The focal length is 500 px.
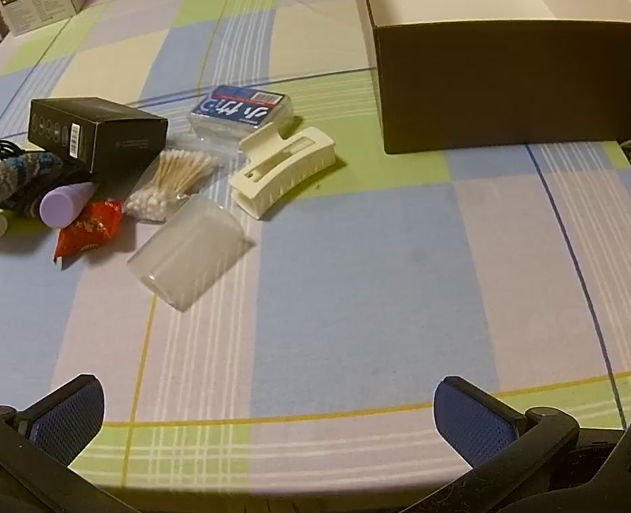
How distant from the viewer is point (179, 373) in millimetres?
308

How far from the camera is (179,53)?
0.56 m

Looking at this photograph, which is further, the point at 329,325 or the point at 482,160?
the point at 482,160

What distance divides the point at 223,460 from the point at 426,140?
282mm

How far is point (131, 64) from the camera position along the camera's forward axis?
568 mm

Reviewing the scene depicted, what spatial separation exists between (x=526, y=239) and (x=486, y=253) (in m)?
0.03

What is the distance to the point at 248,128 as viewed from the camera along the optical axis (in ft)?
1.36

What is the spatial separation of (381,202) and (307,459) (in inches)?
7.74

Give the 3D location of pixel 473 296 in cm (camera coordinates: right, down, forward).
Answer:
(10.3, 2.5, 31.7)

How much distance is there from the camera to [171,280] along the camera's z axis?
13.91 inches

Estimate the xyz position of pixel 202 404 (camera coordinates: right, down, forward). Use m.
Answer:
(-0.068, 0.090, 0.294)

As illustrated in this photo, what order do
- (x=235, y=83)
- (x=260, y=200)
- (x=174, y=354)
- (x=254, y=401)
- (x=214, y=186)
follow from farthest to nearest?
1. (x=235, y=83)
2. (x=214, y=186)
3. (x=260, y=200)
4. (x=174, y=354)
5. (x=254, y=401)

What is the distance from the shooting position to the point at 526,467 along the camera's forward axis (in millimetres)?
72

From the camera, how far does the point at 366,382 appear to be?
0.29 metres

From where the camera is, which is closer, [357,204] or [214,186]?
[357,204]

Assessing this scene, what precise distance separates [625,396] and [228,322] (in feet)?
0.85

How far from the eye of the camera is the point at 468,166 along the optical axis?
0.39 metres

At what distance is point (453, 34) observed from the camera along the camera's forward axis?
0.32 metres

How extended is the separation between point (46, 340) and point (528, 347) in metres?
0.33

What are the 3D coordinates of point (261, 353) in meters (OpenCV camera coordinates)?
(-0.033, 0.061, 0.312)

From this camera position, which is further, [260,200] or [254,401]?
[260,200]

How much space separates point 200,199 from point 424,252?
0.605 ft

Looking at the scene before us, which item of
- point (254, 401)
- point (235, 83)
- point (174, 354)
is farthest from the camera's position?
point (235, 83)
